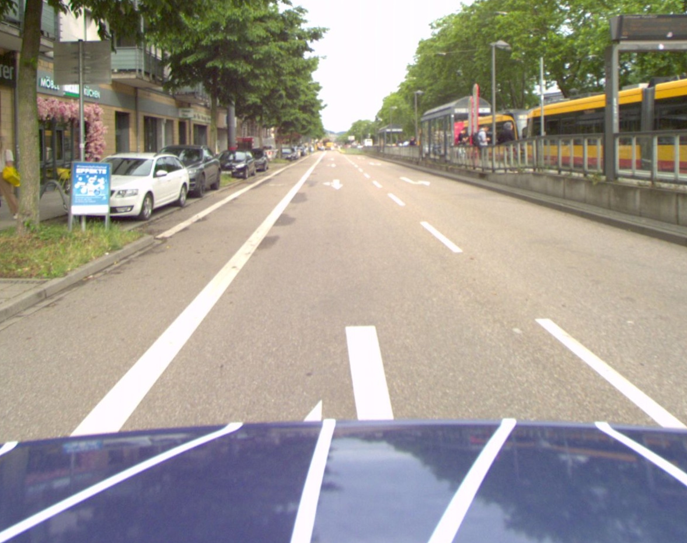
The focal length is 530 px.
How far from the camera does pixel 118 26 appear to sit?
791 cm

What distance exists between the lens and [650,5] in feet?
100

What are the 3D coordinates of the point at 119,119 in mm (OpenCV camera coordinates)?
(-9914, -6637, 22320)

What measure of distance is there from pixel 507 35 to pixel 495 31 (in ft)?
12.4

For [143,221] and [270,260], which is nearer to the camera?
[270,260]

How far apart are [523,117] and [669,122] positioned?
15.1 meters

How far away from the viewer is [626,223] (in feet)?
31.2

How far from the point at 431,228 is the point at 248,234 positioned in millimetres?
3581

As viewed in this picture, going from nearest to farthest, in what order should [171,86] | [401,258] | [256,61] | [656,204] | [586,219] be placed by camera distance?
[401,258], [656,204], [586,219], [256,61], [171,86]

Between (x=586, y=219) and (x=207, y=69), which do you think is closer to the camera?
(x=586, y=219)

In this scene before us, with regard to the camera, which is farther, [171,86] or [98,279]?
[171,86]

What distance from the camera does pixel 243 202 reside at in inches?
631

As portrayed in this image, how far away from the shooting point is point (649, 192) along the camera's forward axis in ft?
30.0

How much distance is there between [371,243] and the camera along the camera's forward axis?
9.24 metres

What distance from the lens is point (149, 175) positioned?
1196 centimetres

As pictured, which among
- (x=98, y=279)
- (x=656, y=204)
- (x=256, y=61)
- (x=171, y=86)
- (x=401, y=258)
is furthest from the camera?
(x=171, y=86)

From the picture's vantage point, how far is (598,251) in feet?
26.1

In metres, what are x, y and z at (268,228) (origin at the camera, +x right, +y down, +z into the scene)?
(-1.60, -0.94, 11.20)

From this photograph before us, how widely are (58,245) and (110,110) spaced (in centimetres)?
1467

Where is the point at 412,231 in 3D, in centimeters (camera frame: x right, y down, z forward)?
(130, -80, 1024)

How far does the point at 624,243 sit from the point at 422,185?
38.8 feet

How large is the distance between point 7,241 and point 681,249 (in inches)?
413

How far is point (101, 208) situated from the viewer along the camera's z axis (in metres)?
8.99
